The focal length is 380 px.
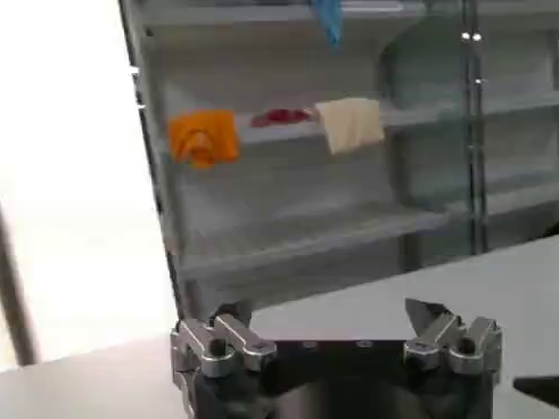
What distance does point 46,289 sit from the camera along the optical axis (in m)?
1.60

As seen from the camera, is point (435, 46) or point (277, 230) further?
point (435, 46)

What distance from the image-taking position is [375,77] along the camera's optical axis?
1560 mm

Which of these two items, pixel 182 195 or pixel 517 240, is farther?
pixel 517 240

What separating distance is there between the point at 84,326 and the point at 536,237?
2.16m

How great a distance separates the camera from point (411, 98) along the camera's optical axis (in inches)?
61.67

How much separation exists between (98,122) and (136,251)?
0.54m

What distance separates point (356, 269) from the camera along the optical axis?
1.59 m

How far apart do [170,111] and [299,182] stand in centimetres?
55.6

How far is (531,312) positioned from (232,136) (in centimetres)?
83.7

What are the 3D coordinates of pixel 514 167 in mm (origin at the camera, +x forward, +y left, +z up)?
(1765, -1158, 205)

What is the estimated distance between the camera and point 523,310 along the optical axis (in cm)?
46.3

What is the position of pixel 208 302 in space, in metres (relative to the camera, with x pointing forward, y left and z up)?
(1.477, 0.271, -0.361)

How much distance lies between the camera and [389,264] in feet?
5.34

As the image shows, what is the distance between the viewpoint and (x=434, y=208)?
136.3 centimetres

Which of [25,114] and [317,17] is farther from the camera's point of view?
[25,114]

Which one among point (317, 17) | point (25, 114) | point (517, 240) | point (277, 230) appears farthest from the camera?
point (517, 240)

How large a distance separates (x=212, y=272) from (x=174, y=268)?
144mm

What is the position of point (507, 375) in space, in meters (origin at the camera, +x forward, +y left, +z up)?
(0.350, -0.224, -0.163)

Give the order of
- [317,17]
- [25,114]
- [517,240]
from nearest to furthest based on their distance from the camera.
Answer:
[317,17]
[25,114]
[517,240]

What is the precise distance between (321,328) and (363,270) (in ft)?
3.77

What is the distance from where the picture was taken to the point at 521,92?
5.706ft

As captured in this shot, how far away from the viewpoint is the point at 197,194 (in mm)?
1440
